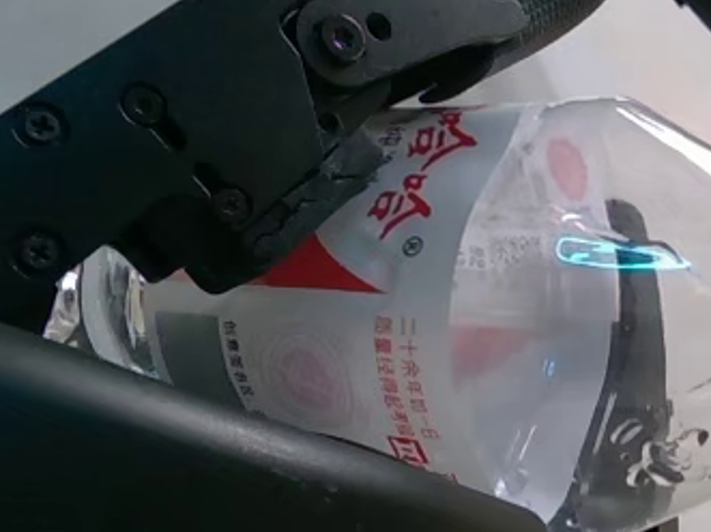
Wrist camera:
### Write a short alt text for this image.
A black gripper at a clear plastic bottle with red Chinese characters on its label.

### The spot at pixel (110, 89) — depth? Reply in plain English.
Somewhere near 83 mm.

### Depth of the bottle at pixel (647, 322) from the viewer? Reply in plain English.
92 mm or so.

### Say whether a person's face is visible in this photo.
No, no face is visible.

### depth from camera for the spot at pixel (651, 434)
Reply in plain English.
About 93 mm from the camera.

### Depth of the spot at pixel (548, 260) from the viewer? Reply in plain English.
Around 95 mm.

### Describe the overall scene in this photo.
A clear plastic bottle with a white label and red Chinese lettering lies sideways in the view. Black mechanical parts with visible screws are in front of it on the left and along the bottom. The background is pale and plain.

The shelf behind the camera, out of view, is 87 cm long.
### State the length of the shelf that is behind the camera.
87 cm

